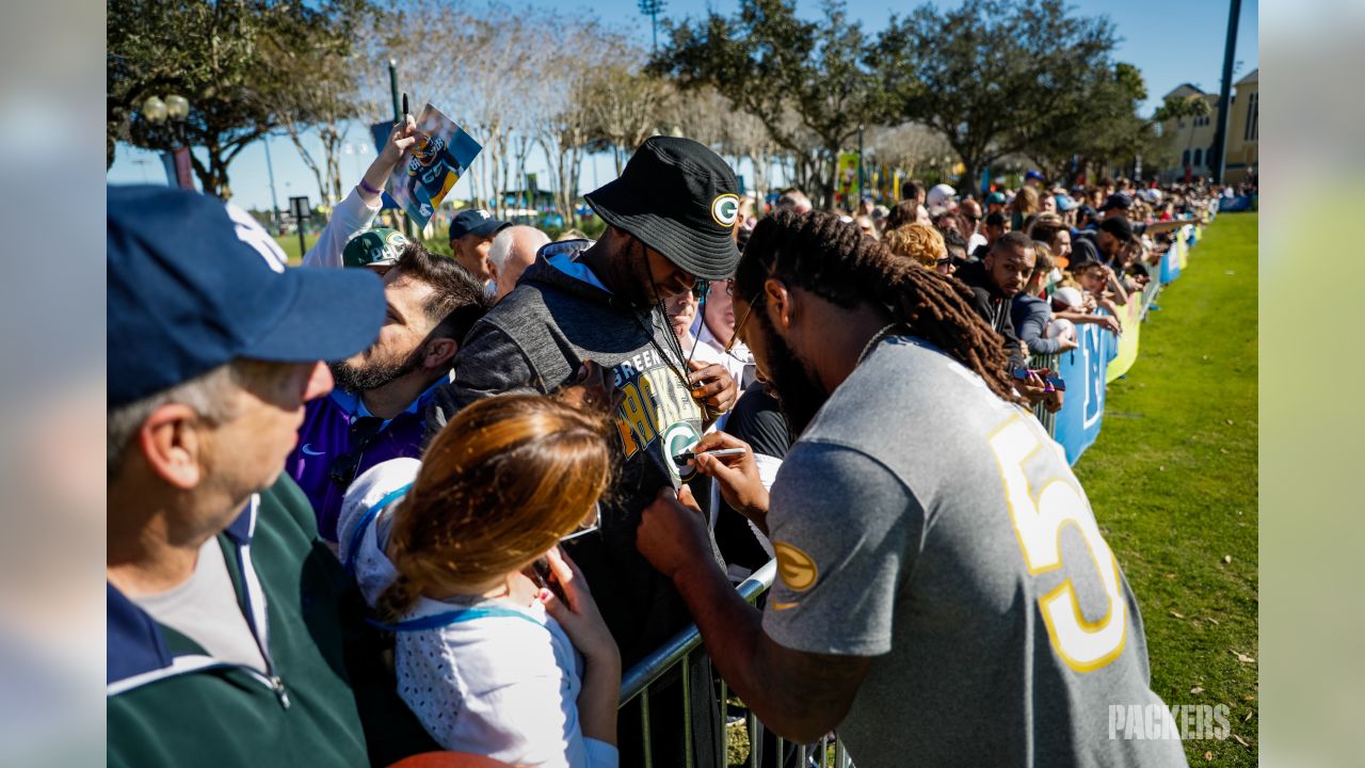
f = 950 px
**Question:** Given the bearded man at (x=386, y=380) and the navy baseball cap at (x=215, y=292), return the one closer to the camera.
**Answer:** the navy baseball cap

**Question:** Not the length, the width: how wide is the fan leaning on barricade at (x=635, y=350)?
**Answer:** approximately 48.0 centimeters

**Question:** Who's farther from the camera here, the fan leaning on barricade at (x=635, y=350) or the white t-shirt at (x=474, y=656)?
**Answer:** the fan leaning on barricade

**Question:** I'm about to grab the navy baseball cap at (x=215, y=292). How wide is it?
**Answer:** approximately 14.6 centimeters

